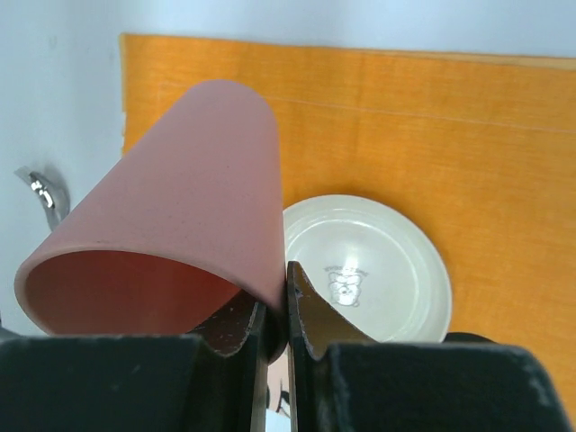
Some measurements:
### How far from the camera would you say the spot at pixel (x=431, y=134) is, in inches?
12.0

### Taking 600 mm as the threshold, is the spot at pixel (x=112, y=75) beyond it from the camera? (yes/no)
No

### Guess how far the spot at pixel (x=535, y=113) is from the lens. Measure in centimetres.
27.6

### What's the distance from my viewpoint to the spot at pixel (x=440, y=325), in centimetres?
31.8

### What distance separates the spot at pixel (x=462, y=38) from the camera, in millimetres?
283

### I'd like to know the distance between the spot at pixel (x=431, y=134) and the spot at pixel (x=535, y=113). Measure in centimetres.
7.7

